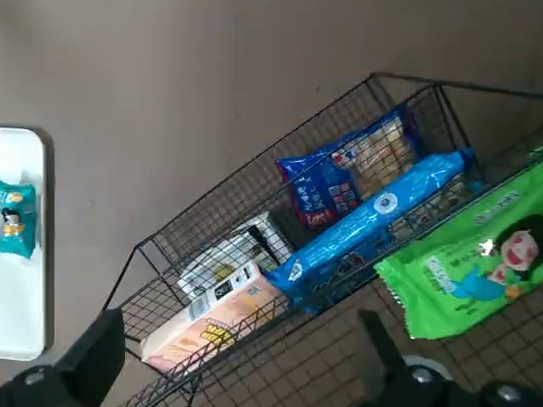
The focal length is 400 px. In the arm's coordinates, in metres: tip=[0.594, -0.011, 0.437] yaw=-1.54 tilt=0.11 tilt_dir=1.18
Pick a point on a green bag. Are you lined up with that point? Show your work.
Green bag: pixel (524, 232)
Spot straight below the gripper: (289, 192)
Gap right in the picture ~ 0.128 m
Gap up in the picture ~ 0.024 m, after correcting for the viewing angle (in raw pixels, the point is below the landing spot)
Picture right, in the arm's axes = (cos(yaw), sin(yaw)) = (cos(-1.54), sin(-1.54)) = (0.031, -1.000)
Picture up, in the arm's axes = (-sin(yaw), cos(yaw)) = (1.000, 0.031)
Move = gap right * picture right + gap up * picture up = 0.128 * (0.031, -1.000) + 0.024 * (1.000, 0.031) = (0.028, -0.127) m
New position = tip + move = (0.594, -0.011) + (0.028, -0.127) = (0.622, -0.138) m
Length of the move = sqrt(0.028**2 + (-0.127)**2) = 0.130 m
Lined up (within 0.02 m)? 0.130 >= 0.02, so no
